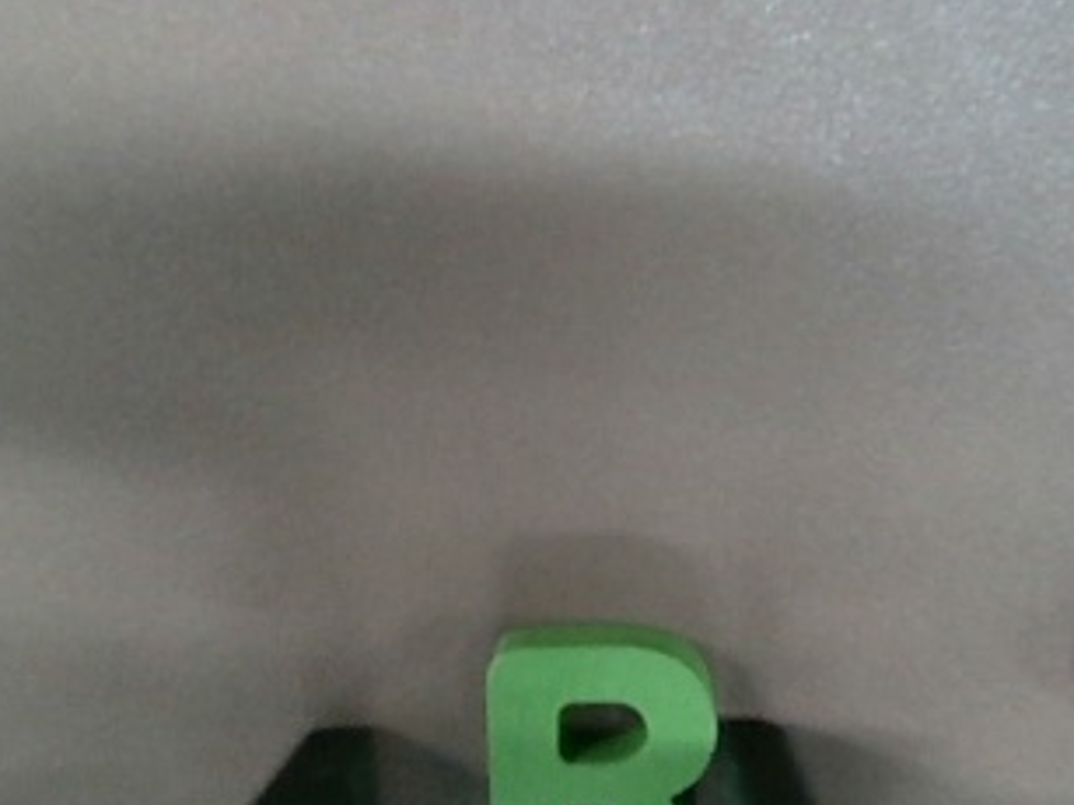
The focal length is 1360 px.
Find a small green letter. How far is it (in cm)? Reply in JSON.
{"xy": [599, 708], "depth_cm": 15.0}
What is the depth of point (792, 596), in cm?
15.1
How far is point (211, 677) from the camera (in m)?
0.151
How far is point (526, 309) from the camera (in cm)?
14.7
